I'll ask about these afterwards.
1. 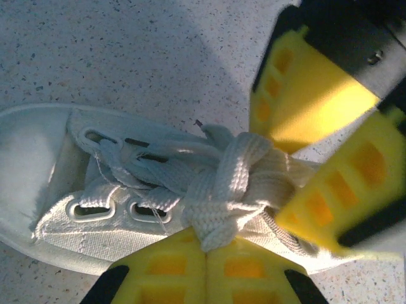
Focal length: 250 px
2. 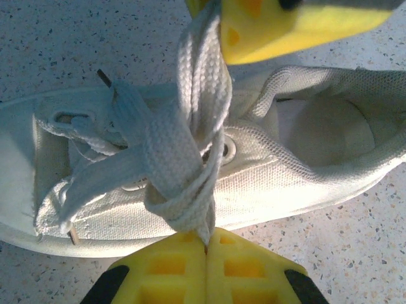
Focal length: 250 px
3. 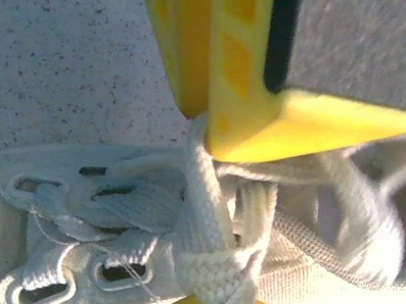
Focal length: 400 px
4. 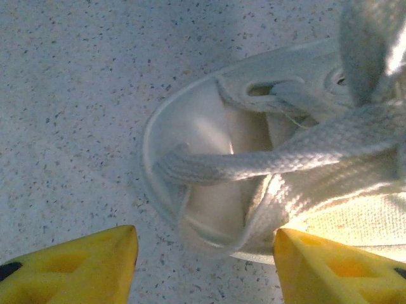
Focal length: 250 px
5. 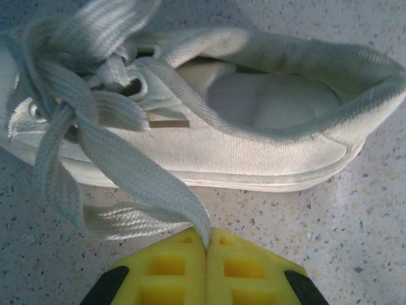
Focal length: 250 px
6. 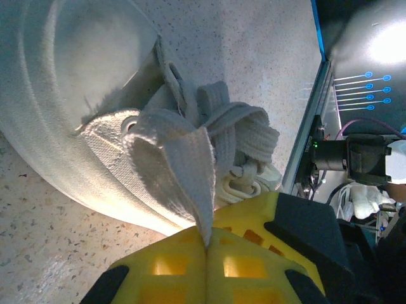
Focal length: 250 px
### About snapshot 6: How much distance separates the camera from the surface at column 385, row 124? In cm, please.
The camera is 70.6 cm from the surface at column 385, row 124.

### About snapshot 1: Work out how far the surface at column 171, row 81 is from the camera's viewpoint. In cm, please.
21.3 cm or so.

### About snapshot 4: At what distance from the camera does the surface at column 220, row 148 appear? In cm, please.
Estimated at 9.6 cm.

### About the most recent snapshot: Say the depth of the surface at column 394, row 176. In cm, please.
It's about 39.4 cm away.

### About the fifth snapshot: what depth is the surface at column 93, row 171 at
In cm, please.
About 14.6 cm from the camera.

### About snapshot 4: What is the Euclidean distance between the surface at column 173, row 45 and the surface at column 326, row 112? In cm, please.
Straight line: 13.3 cm.

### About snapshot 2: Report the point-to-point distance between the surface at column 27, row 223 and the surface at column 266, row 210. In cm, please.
Straight line: 11.5 cm.

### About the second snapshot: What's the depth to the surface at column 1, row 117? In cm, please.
Roughly 12.0 cm.

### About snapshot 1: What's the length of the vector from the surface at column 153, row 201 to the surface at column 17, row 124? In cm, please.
I get 8.1 cm.

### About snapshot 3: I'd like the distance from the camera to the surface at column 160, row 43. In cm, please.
The surface at column 160, row 43 sits about 10.1 cm away.

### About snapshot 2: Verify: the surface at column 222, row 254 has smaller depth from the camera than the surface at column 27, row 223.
Yes

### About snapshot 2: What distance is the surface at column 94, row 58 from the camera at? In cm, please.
Roughly 18.7 cm from the viewpoint.

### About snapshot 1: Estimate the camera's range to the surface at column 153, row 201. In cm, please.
I'd say 11.6 cm.

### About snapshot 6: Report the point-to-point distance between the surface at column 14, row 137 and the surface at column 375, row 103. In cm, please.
81.9 cm

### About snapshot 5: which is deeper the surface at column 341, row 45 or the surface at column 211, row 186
The surface at column 211, row 186 is further.

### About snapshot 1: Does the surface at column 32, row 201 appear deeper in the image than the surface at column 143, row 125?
No

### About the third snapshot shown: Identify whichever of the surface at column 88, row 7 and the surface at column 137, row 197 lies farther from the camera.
The surface at column 88, row 7 is the more distant one.

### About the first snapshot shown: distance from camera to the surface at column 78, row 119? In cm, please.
13.3 cm.

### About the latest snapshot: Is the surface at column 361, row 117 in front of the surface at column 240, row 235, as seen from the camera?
No

